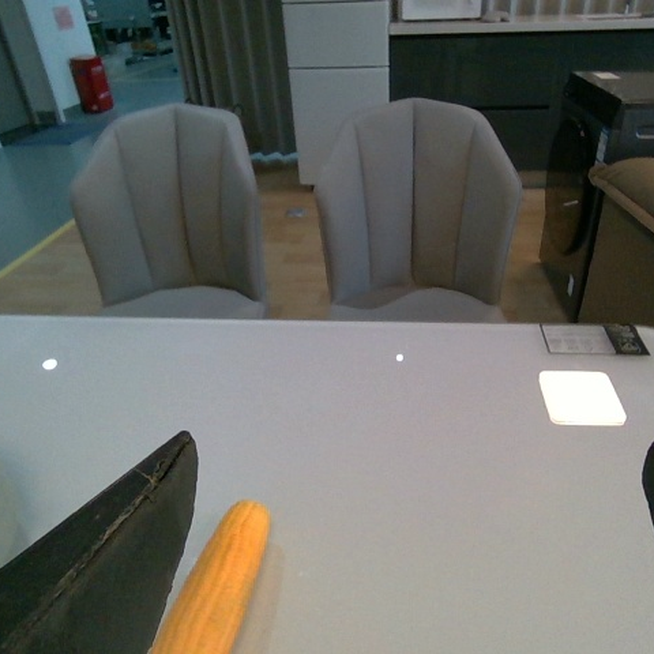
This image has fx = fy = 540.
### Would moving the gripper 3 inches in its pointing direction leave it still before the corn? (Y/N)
Y

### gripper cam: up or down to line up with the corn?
That's a move down.

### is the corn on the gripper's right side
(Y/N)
N

